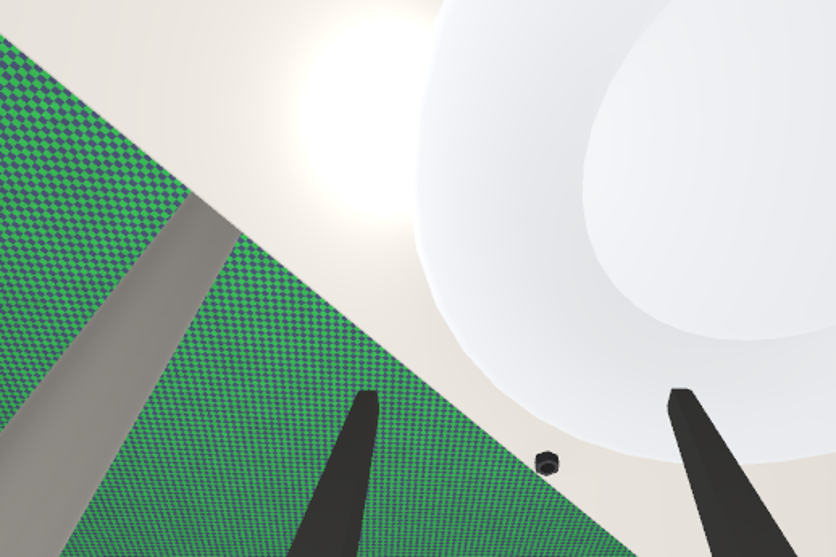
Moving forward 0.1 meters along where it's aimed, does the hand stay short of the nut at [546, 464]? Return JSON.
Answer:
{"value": false}
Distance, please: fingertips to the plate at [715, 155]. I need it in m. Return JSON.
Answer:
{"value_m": 0.098}
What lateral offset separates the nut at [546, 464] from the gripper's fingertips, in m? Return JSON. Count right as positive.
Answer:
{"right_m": 0.020}
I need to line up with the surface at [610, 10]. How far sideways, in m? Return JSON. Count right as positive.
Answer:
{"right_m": 0.023}
